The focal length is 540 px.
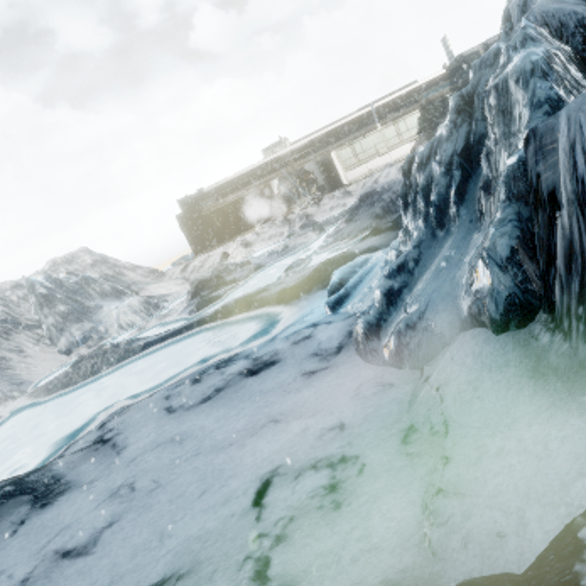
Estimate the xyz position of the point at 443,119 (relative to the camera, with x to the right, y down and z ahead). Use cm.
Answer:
(1111, -1264, 3983)

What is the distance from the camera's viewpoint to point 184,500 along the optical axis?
8.64m

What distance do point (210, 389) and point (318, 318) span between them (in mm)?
3650

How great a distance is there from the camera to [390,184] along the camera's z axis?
88.7 feet

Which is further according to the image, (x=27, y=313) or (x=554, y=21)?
(x=27, y=313)

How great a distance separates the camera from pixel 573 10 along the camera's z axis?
8.52 m

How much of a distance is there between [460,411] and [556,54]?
17.2 feet

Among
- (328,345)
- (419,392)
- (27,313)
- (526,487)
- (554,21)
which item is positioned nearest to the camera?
(526,487)

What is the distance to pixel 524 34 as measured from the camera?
8044 millimetres

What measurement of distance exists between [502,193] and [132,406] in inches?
455

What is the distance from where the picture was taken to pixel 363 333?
34.3ft

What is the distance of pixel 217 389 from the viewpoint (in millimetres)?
13021

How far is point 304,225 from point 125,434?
25.9 meters

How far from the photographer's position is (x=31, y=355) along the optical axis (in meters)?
32.5

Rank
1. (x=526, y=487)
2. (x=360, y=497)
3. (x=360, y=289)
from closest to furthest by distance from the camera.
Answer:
(x=526, y=487), (x=360, y=497), (x=360, y=289)

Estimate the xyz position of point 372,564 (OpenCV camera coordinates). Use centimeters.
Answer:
(80, 274, 523)

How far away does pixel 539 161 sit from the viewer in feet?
19.6

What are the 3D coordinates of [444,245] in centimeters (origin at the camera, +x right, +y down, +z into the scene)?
(278, -84, 973)

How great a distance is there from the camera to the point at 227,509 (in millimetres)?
7661

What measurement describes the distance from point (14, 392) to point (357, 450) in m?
24.6

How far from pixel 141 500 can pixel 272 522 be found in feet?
12.1

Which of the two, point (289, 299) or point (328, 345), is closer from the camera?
point (328, 345)

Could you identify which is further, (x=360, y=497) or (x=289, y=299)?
(x=289, y=299)
